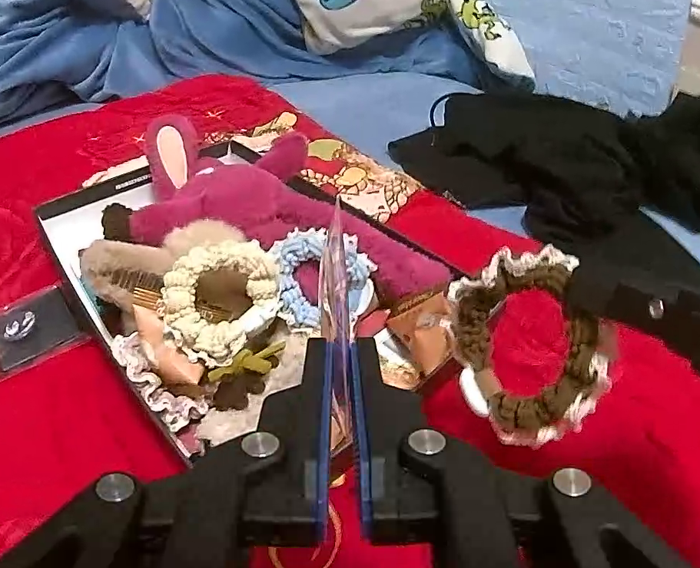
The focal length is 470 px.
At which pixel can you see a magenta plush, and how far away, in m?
(259,193), 0.316 m

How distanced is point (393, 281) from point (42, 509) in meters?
0.252

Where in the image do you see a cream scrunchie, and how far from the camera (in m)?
[220, 292], 0.250 m

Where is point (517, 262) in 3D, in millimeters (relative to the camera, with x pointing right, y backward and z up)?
(61, -164, 7)

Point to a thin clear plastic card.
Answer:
(333, 285)

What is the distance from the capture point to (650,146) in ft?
1.552

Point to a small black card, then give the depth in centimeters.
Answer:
(28, 331), 27.0 centimeters

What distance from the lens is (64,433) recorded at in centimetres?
22.4

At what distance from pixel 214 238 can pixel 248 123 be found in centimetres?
37.6

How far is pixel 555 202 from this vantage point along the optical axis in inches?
17.11

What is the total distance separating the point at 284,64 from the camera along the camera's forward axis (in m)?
0.822

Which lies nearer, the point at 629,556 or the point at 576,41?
the point at 629,556

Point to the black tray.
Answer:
(59, 239)

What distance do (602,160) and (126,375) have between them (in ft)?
1.554

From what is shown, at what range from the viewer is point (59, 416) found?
9.10 inches

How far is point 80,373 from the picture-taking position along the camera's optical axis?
0.849 ft

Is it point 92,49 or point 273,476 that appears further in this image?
point 92,49

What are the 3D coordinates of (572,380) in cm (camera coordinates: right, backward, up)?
(8.0, -15.6, -3.7)

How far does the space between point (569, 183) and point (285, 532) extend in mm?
443

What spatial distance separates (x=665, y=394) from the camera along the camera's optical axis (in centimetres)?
27.0

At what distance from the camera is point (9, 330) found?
267mm
